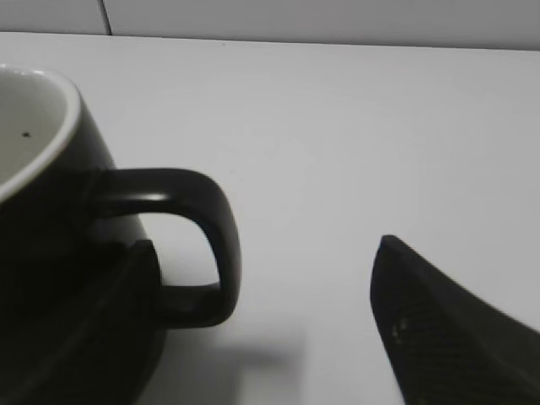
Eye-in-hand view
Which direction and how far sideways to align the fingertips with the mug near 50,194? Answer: 4.2 cm left.
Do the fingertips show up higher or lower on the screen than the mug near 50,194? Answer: Lower.
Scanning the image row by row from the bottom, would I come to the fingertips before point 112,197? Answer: Yes.
